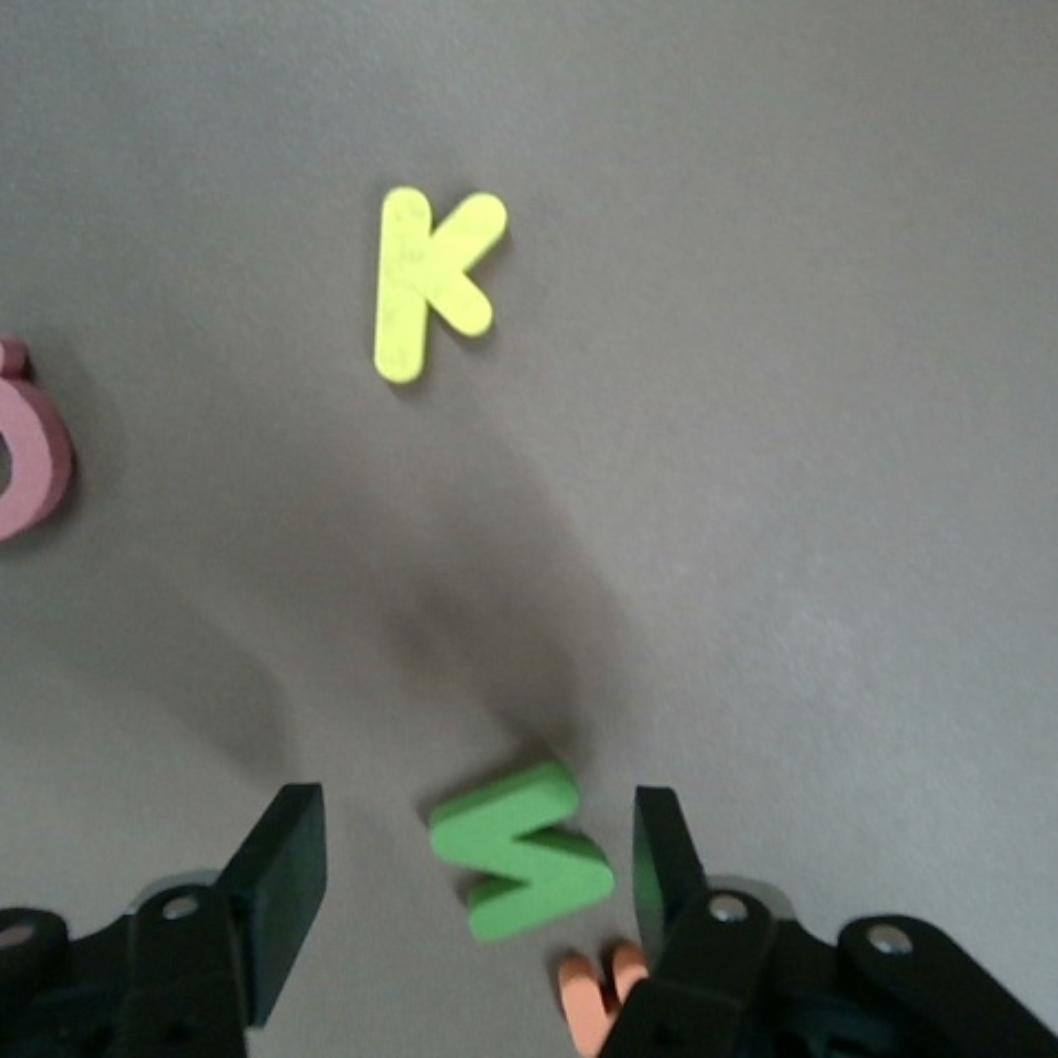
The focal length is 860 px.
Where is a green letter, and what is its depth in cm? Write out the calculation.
Pixel: (523, 851)
Edge pixels: (489, 781), (547, 921)
Size in pixels = √((547 − 489)² + (921 − 781)²) = 152 px
Actual size ≈ 3.2 cm
Depth = focal length × actual size ÷ size in pixels = 860 × 3.2 ÷ 152 = 18.1 cm
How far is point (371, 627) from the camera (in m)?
0.170
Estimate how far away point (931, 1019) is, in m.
0.092
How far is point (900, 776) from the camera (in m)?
0.182
